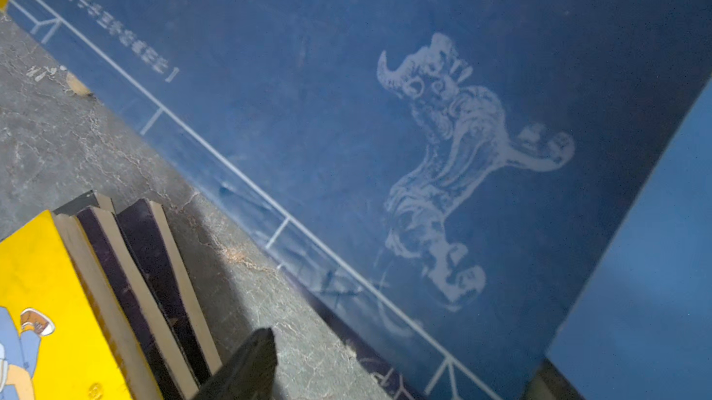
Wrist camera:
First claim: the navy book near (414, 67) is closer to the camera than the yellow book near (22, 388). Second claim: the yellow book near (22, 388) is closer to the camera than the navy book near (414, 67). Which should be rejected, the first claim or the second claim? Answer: The second claim.
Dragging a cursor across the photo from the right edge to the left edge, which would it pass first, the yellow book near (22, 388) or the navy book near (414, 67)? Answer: The navy book.
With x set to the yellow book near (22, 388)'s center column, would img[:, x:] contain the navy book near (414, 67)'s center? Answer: Yes.
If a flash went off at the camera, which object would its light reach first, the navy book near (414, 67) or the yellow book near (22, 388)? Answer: The navy book.
